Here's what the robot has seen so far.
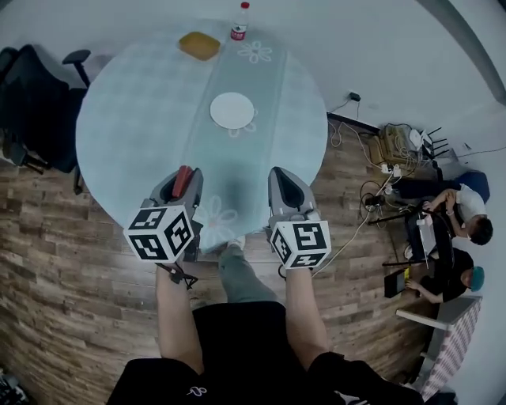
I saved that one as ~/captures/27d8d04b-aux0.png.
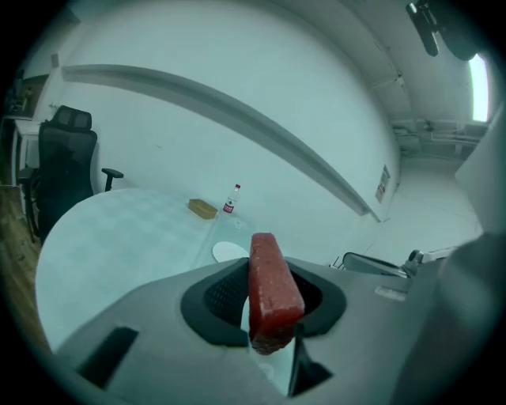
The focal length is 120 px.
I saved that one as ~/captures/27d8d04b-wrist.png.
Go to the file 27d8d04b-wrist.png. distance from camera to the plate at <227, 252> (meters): 0.44
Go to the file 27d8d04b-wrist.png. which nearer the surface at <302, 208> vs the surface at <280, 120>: surface at <280, 120>
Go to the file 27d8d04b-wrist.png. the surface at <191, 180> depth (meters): 0.83
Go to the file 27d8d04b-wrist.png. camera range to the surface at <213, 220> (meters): 0.65
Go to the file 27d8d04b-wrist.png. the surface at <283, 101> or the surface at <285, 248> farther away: surface at <285, 248>
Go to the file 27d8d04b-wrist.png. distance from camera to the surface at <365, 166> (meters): 1.11
